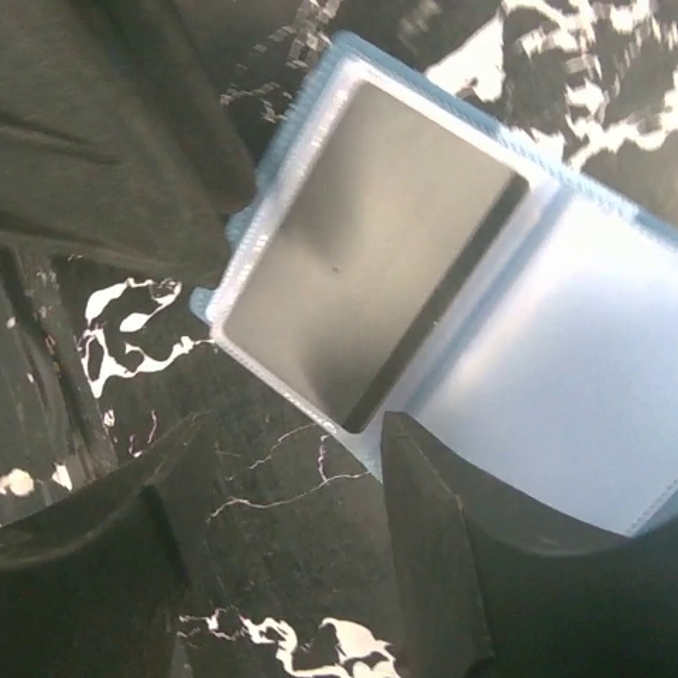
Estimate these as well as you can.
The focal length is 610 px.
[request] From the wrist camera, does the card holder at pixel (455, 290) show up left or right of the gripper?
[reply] right
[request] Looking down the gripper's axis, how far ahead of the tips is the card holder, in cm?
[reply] 3.3 centimetres
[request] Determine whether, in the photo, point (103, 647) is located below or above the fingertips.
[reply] below
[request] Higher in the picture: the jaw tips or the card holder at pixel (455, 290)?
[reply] the card holder at pixel (455, 290)
